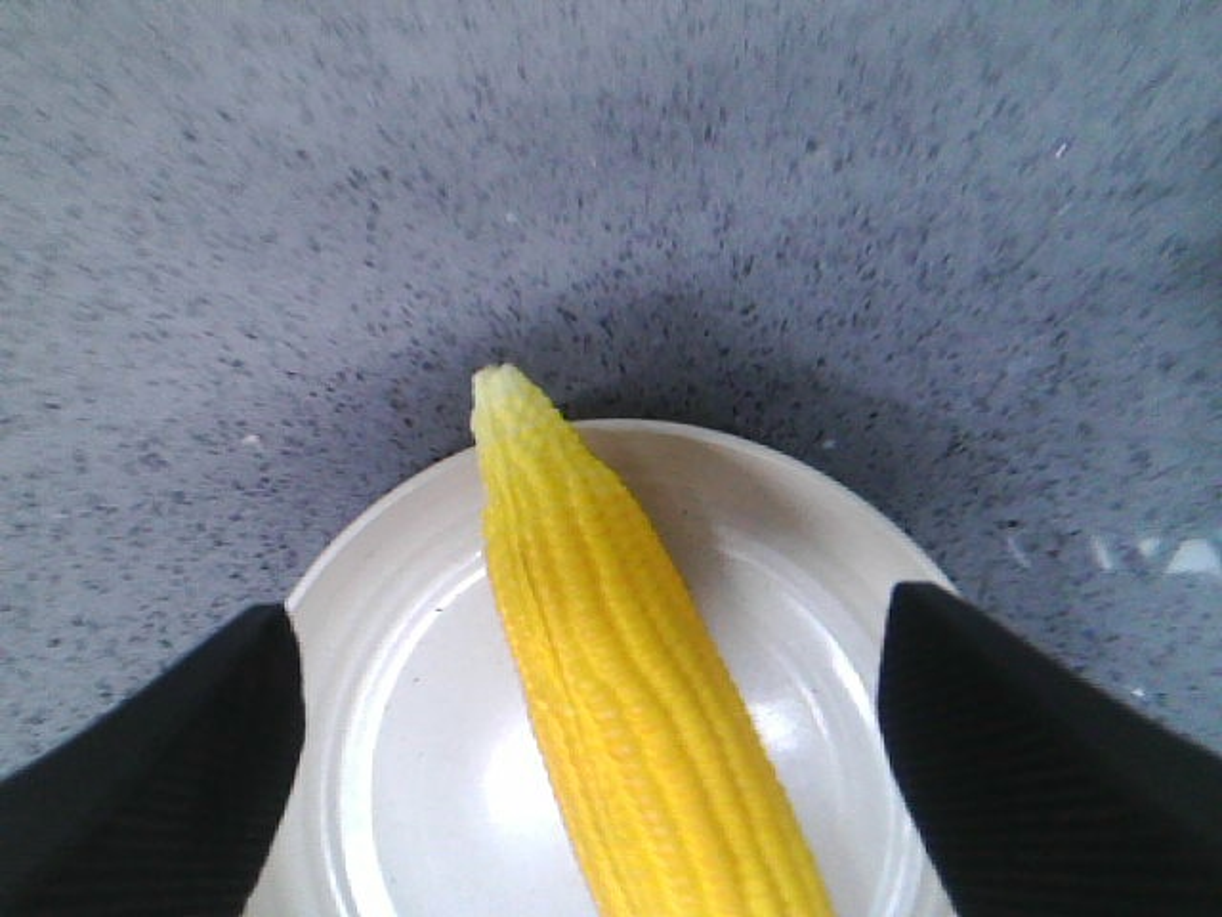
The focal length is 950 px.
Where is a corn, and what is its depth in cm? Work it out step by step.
Location: (680, 822)
Edge pixels: (528, 699), (702, 621)
Size in the image = sqrt((702 - 528)^2 + (699 - 621)^2) = 191 px
Physical size ≈ 4.2 cm
Depth = focal length * physical size / size in the image = 950 * 4.2 / 191 = 20.9 cm
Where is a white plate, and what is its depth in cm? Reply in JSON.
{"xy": [422, 810], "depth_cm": 24.9}
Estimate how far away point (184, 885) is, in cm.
8.8
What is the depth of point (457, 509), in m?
0.240
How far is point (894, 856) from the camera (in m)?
0.238
